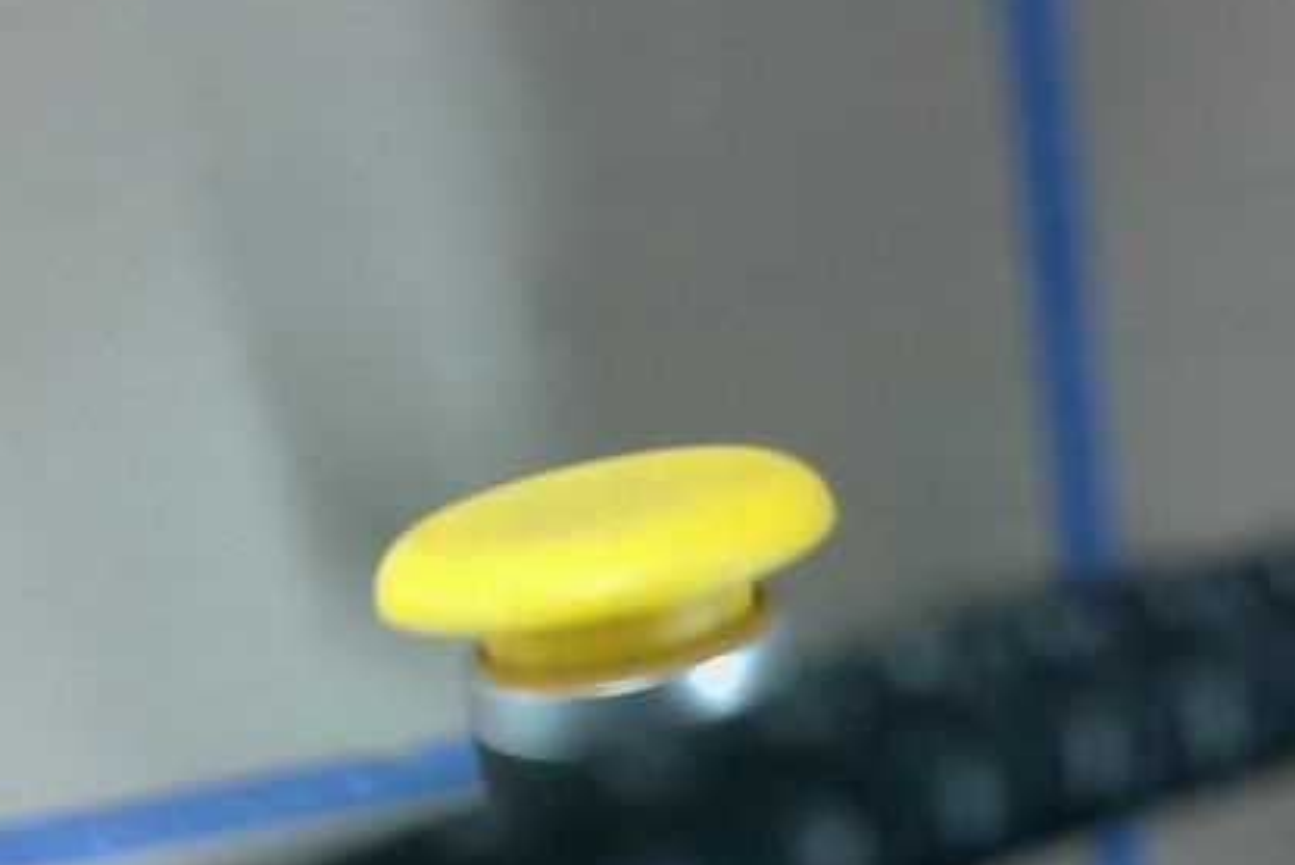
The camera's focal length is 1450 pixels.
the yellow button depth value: 14.6 cm
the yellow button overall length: 5.1 cm
